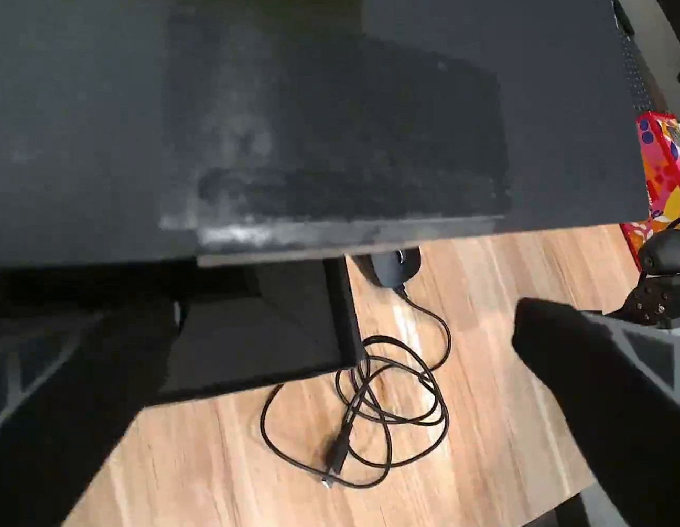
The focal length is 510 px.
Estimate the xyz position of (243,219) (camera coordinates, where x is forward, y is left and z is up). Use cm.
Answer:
(7.6, 1.4, 0.6)

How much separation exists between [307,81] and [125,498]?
344 millimetres

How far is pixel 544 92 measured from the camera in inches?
4.76

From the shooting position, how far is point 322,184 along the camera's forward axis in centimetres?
8.4

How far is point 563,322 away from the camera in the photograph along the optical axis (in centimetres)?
9.7

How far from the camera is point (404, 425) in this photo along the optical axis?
46.9 centimetres

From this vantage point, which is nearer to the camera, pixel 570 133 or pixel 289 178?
pixel 289 178

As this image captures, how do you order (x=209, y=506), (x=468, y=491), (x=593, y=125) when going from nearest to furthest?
(x=593, y=125)
(x=209, y=506)
(x=468, y=491)

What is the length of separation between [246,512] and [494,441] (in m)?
0.262

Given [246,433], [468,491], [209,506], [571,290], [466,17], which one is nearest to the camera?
[466,17]

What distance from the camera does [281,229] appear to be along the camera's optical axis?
8.0cm

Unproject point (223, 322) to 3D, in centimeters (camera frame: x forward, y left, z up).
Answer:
(25.6, 5.7, -3.0)

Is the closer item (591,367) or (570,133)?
(591,367)

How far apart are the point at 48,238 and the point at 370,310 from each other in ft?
1.409

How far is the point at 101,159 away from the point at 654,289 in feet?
1.460

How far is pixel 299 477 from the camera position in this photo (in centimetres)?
40.6

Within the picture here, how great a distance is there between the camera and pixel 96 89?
65 millimetres

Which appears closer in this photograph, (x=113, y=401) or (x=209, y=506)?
(x=113, y=401)

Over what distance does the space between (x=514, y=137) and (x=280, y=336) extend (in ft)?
0.604

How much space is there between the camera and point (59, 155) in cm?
6.3

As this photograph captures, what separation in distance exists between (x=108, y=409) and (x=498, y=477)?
497mm

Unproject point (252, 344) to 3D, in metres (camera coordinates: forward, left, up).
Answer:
(0.260, 0.043, -0.041)

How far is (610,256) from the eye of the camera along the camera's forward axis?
29.32 inches
